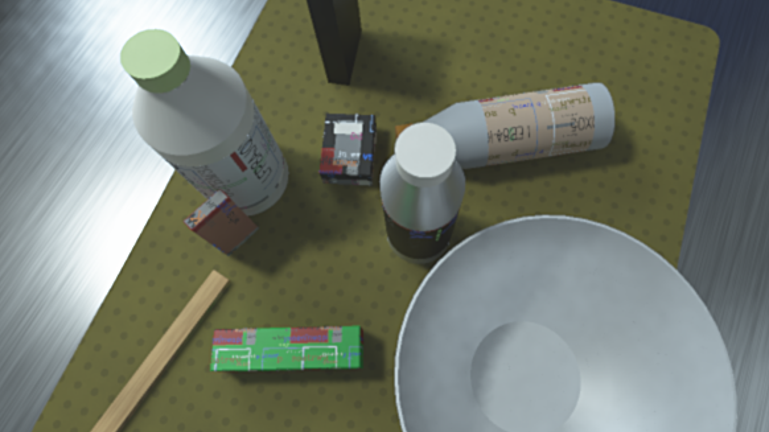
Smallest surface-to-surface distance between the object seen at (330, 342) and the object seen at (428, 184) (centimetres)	6.0
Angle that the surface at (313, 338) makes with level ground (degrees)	0
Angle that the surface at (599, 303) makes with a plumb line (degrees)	39
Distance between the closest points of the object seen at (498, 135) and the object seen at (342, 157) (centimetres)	1.7
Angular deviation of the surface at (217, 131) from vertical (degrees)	34
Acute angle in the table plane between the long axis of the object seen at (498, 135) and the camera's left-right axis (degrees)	8
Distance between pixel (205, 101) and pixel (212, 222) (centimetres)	8.6
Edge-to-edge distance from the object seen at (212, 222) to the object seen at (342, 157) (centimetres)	6.1
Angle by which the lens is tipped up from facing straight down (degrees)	19
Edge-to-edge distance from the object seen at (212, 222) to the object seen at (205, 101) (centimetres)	0.5
